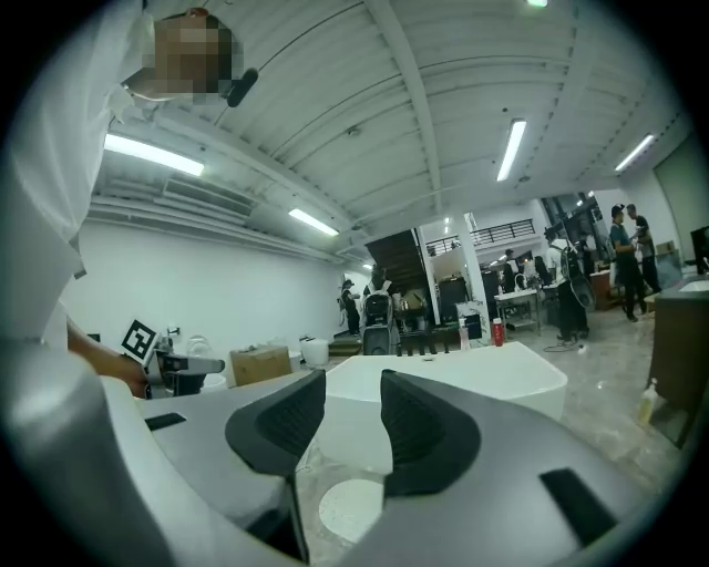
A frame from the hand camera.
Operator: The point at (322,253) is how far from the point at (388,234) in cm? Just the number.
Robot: 163
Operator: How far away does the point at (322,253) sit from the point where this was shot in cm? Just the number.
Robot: 403
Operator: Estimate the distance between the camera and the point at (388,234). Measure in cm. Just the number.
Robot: 372
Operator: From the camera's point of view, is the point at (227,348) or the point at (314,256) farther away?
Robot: point at (314,256)
